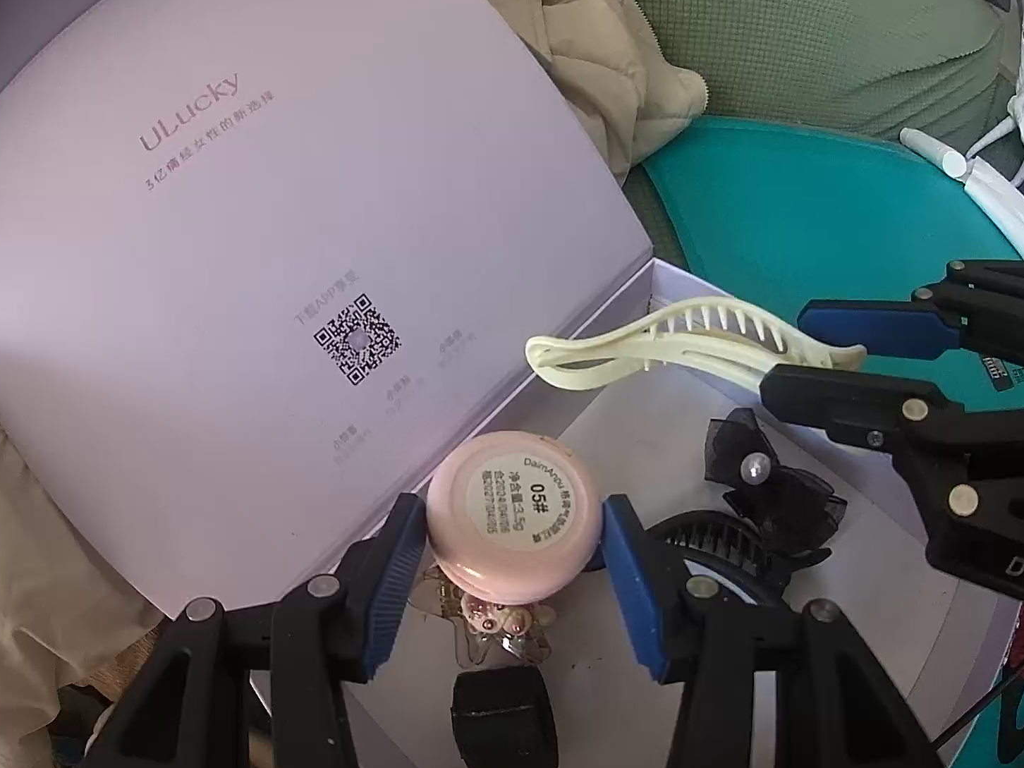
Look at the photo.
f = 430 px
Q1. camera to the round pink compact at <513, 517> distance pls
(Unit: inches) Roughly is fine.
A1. The z-distance from the camera to the round pink compact at <513, 517> is 4 inches.

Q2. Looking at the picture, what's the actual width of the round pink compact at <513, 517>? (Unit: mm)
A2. The true width of the round pink compact at <513, 517> is 46 millimetres.

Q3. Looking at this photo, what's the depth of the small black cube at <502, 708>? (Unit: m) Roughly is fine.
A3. The estimated depth of the small black cube at <502, 708> from the camera is 0.10 metres.

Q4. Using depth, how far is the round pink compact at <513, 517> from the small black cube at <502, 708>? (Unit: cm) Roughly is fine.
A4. The actual distance between the round pink compact at <513, 517> and the small black cube at <502, 708> is close to 6 centimetres.

